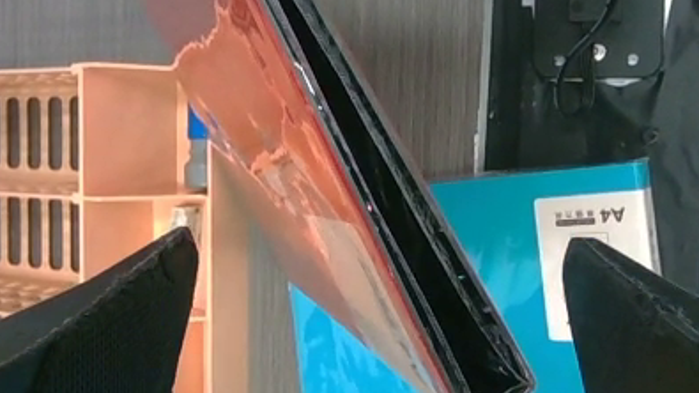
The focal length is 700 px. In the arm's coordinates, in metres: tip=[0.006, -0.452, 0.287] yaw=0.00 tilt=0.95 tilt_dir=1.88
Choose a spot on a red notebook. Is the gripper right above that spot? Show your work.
Red notebook: pixel (391, 231)
Where the gripper would land: (401, 241)
Offset right in the image ≈ -0.003 m
Offset up in the image ≈ 0.002 m
Image right, in the arm's axes = (cos(yaw), sin(yaw)) = (cos(0.00), sin(0.00)) = (1.000, 0.000)
Image up, in the arm's axes = (-sin(yaw), cos(yaw)) = (0.000, 1.000)
Move = offset right × image right + offset up × image up = -0.003 × (1.000, 0.000) + 0.002 × (0.000, 1.000) = (-0.003, 0.002) m
Target = tip + move = (0.006, -0.452) + (-0.003, 0.002) = (0.003, -0.450) m
Distance to move = √((-0.003)² + 0.002²) = 0.004 m
Lined up (within 0.02 m)? 0.004 < 0.02, so yes
